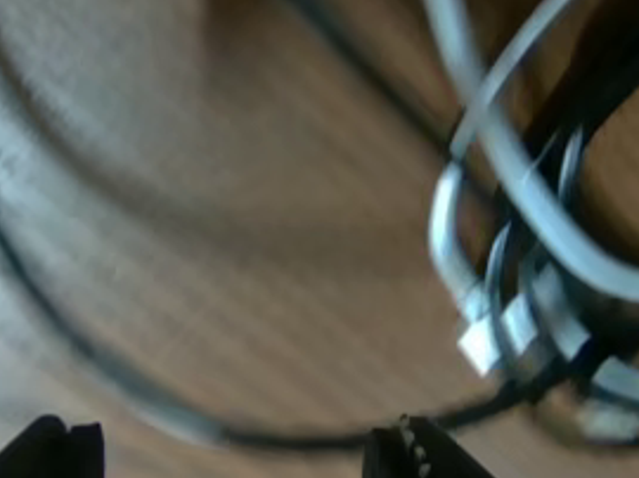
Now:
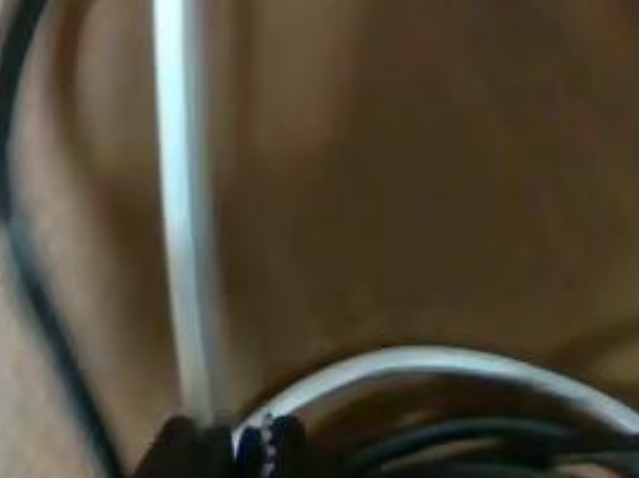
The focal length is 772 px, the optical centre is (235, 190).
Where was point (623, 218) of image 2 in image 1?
out of view
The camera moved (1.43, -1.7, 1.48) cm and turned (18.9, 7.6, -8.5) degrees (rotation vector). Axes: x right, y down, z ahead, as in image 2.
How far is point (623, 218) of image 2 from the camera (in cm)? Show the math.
Match in image 1: out of view, so can't triangulate
Estimated depth ≈ 12.3 cm
